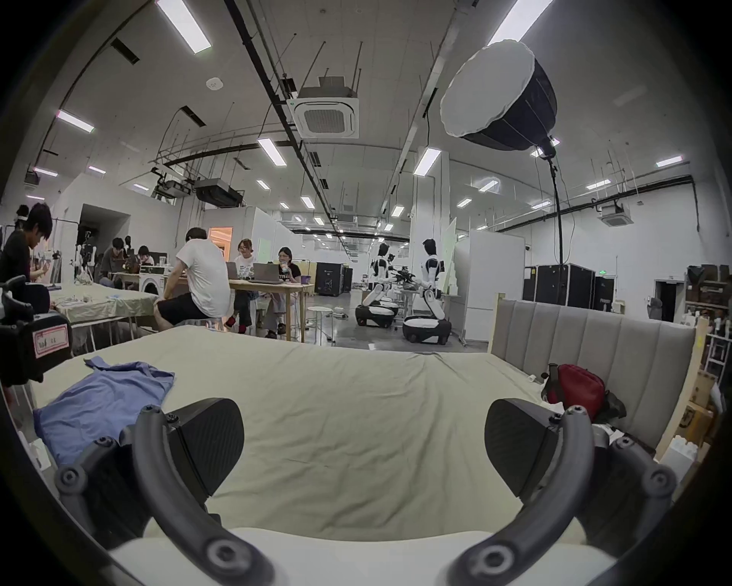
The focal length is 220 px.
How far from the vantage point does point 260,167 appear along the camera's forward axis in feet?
22.631

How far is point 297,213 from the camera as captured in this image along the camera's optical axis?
881.2 centimetres

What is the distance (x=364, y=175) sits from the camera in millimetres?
7583

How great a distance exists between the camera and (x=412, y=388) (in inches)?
29.20

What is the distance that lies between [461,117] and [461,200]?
8015 millimetres

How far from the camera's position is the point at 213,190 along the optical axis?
5036mm

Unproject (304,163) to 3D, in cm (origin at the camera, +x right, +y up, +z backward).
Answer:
(-151.5, 316.7, -457.6)

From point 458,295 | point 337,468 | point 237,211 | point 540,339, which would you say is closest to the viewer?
point 337,468

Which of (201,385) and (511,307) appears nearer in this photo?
(201,385)

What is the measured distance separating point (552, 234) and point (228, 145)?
10938mm

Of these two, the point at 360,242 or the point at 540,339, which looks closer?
the point at 540,339

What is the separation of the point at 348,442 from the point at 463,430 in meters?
0.312

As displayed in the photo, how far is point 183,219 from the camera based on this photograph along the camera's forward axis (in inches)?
216.00

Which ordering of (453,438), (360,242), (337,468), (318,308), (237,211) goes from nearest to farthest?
(337,468) → (453,438) → (318,308) → (237,211) → (360,242)

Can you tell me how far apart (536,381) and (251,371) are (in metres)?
1.194

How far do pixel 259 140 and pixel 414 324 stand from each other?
14.299 feet

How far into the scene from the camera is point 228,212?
20.859 feet

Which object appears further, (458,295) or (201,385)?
(458,295)

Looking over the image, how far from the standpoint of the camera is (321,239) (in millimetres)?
8840

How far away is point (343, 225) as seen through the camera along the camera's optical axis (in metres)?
9.064

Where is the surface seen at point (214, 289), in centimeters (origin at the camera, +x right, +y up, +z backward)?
(-121.8, 3.2, -147.4)

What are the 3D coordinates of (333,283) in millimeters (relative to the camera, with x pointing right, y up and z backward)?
(-1296, 400, -8572)

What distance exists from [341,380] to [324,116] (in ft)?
11.364
